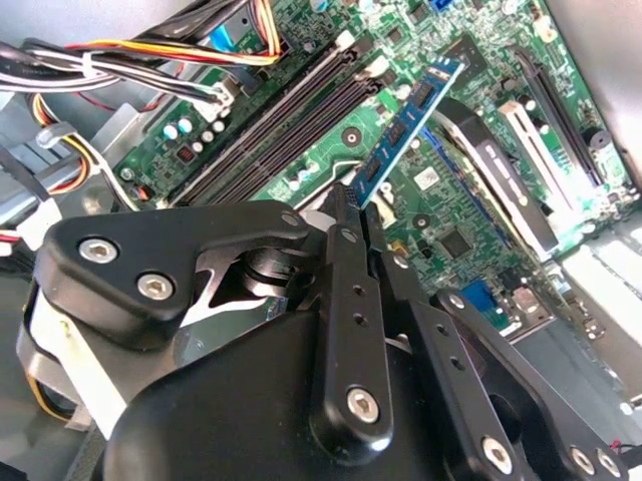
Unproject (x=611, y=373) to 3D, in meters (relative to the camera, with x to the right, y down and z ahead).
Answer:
(0.155, 0.072, 0.209)

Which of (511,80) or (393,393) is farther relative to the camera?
(511,80)

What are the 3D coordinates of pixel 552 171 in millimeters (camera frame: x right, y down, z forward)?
(138, -39, 234)

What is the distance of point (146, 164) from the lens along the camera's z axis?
0.24 meters

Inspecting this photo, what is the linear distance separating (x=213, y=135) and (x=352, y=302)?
0.17 metres

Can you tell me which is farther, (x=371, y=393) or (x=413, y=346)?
(x=413, y=346)

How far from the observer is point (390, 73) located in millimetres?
201

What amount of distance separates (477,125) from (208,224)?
0.13 m

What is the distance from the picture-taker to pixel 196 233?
0.09 m

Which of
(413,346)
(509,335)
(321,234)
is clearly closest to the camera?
(413,346)

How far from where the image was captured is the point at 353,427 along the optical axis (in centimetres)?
6.1

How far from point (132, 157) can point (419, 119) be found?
0.577 ft

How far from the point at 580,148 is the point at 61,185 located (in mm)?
294

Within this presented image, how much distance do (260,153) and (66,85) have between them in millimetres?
102

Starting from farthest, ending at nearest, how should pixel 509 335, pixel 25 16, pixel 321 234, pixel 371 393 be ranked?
pixel 509 335 > pixel 25 16 > pixel 321 234 > pixel 371 393

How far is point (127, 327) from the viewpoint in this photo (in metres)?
0.07

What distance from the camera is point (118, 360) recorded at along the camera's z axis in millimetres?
68

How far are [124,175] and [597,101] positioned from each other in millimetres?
286

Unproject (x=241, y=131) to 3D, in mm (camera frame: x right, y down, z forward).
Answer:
(-45, -61, 228)

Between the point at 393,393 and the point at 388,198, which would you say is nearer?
the point at 393,393

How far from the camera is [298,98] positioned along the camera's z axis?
8.56 inches

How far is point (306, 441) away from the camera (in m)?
0.06

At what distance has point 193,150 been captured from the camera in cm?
23.1
